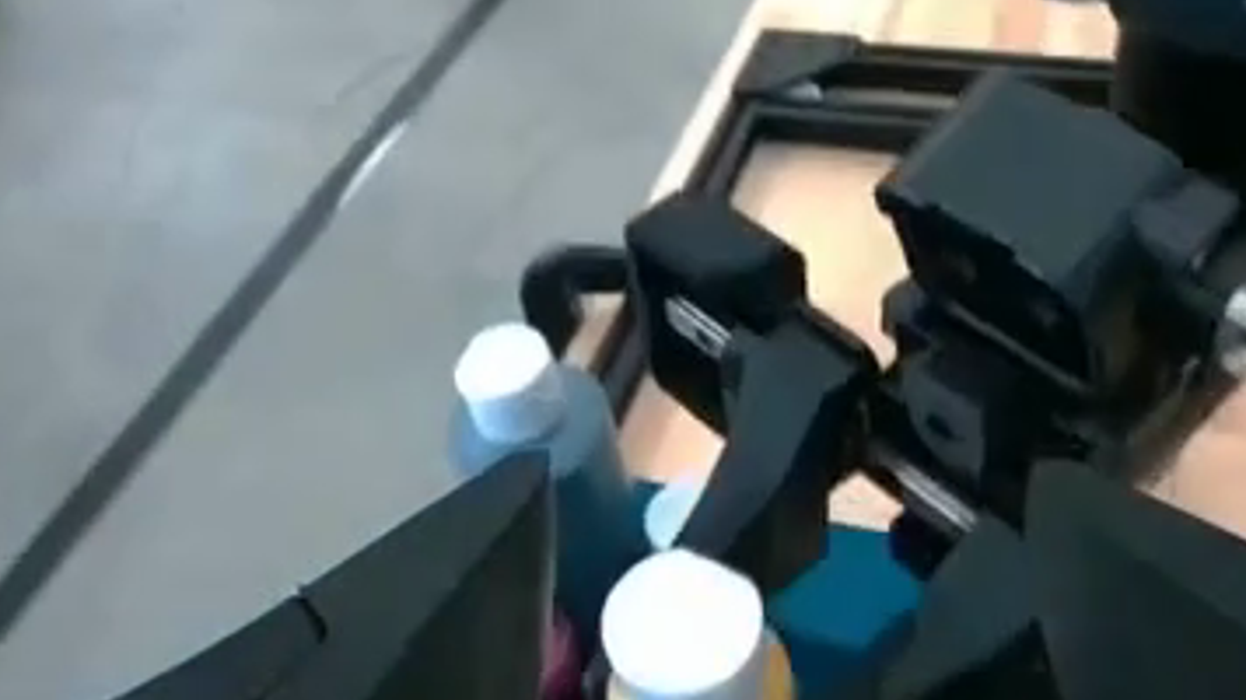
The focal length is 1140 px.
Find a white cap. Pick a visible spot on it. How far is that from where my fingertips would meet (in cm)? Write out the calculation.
Where the fingertips would meet: pixel (793, 504), depth: about 11.0 cm
White cap: pixel (684, 614), depth: about 18.5 cm
Forward = object depth - fingertip depth = 18.5 - 11.0 = 7.5 cm
Right of the fingertips: about -1.1 cm
Down from the fingertips: about 3.1 cm
Total distance = sqrt(forward^2 + right^2 + down^2) = sqrt(7.5^2 + (-1.1)^2 + 3.1^2) = 8.2 cm
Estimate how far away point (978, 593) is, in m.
0.203
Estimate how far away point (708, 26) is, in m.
2.260
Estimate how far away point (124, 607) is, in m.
1.493
